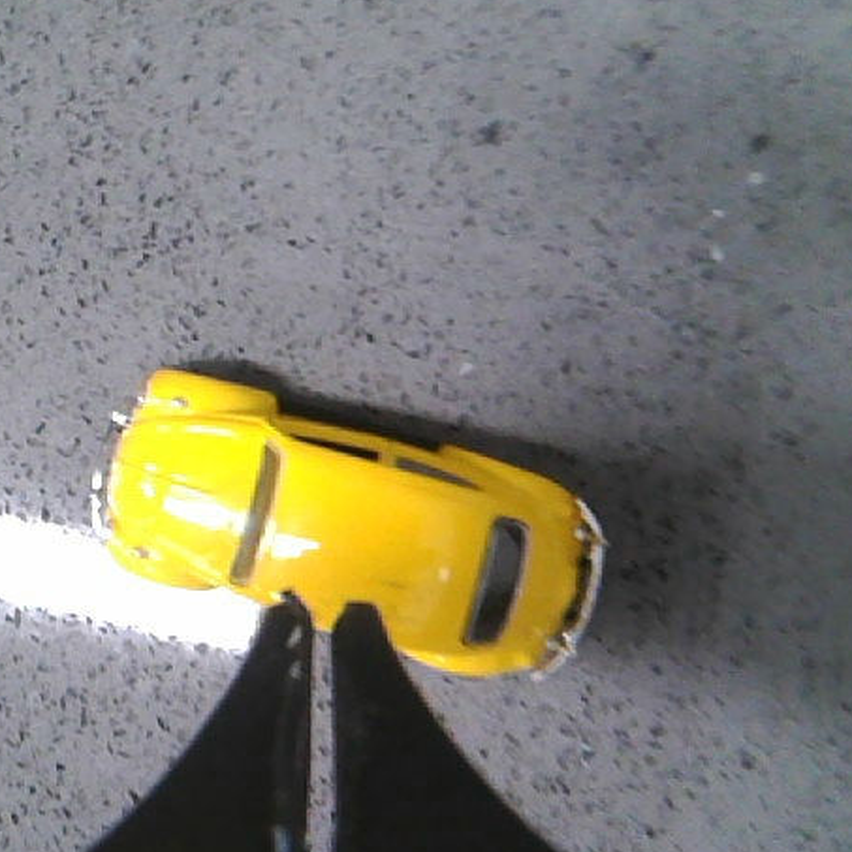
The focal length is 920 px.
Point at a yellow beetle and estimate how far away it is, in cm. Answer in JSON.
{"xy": [476, 553], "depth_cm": 18.0}
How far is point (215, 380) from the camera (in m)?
0.204
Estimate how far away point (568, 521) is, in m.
0.196
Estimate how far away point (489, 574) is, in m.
0.182
